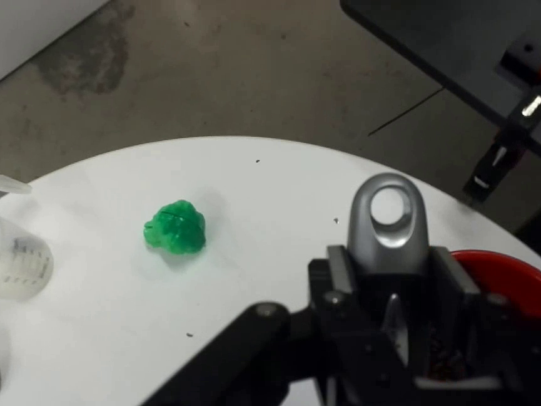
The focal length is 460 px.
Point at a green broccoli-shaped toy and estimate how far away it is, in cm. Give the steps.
Pixel: (176, 229)
Edge pixels: (144, 228), (205, 228)
Apparent size = 205 − 144 = 61 px
Actual size ≈ 5.8 cm
Depth = focal length × actual size / apparent size = 460 × 5.8 / 61 = 43.7 cm
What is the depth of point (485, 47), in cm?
38.9
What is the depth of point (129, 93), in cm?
145.7
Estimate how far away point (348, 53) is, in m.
1.351
